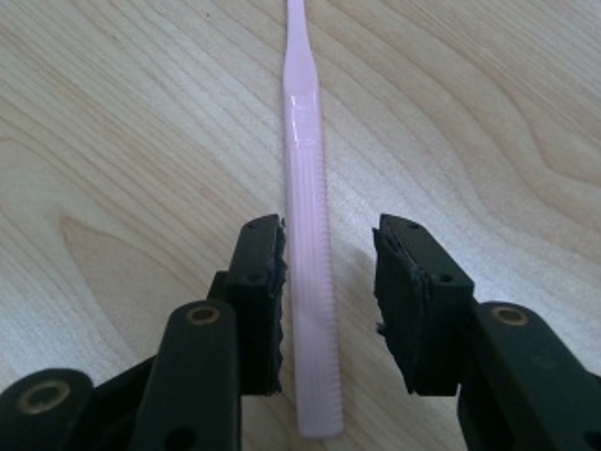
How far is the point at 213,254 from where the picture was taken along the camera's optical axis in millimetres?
131

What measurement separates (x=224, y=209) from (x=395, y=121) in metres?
0.064

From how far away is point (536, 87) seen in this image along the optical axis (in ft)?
0.454

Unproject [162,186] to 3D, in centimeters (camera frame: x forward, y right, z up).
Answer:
(13.7, -4.6, 1.3)

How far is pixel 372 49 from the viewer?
5.67 inches

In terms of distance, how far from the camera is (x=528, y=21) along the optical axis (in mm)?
144

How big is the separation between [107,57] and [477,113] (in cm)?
13.3

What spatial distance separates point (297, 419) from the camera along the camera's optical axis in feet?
0.388

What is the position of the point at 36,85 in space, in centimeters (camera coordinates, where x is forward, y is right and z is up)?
(14.7, -9.7, 5.1)

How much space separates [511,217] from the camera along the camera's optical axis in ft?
0.424

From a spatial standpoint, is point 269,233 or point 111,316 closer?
point 269,233

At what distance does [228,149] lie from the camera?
0.138 m

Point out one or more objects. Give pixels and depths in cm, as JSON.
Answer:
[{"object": "pink toothbrush", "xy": [310, 273], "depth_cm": 12.7}]

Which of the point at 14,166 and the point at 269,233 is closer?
the point at 269,233

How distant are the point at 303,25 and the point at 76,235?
0.353 feet

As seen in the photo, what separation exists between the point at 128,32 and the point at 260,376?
0.137m

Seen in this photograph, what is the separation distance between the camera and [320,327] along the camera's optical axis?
0.122 meters
